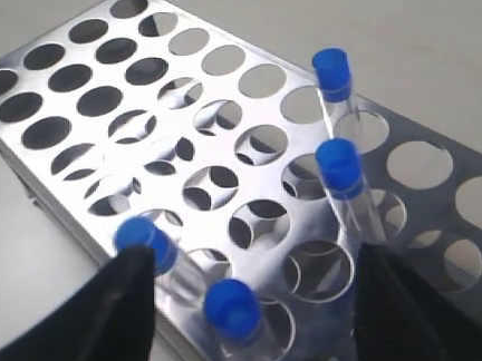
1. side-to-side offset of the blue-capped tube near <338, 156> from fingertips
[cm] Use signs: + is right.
2.2
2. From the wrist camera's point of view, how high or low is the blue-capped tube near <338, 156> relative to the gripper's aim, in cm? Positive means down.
-1.5
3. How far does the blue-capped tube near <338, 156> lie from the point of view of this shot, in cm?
14.7
